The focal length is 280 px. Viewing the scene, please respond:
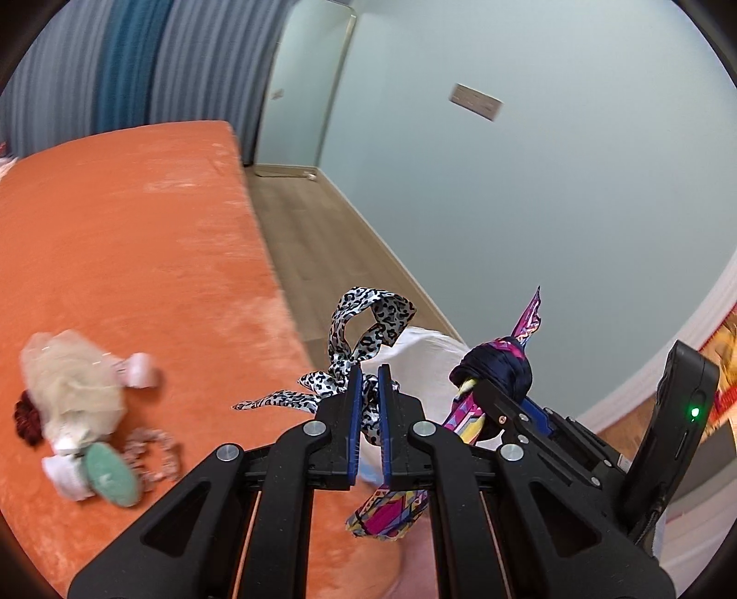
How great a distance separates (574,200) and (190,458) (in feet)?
3.539

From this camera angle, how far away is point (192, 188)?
590 millimetres

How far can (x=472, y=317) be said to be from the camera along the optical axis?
3.651 feet

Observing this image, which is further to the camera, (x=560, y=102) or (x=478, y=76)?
(x=478, y=76)

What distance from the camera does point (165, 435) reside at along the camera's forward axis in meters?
0.234

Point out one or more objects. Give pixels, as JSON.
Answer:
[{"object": "leopard-print ribbon", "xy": [364, 327]}]

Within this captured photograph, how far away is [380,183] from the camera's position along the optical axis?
1.453 metres

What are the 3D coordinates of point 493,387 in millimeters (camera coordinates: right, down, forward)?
(81, 58, 167)

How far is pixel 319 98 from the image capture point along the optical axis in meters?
1.676

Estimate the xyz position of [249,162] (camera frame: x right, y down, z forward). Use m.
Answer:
(-0.878, -1.005, 1.776)

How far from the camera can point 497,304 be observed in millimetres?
1005

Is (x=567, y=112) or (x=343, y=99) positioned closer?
(x=567, y=112)

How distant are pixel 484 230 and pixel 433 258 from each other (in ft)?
0.976

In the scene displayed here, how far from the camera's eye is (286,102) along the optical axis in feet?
5.200

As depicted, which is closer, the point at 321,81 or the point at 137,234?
the point at 137,234

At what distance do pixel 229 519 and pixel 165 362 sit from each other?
343 millimetres

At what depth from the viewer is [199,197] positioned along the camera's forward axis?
1.870 feet

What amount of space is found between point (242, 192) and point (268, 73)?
1.443 m
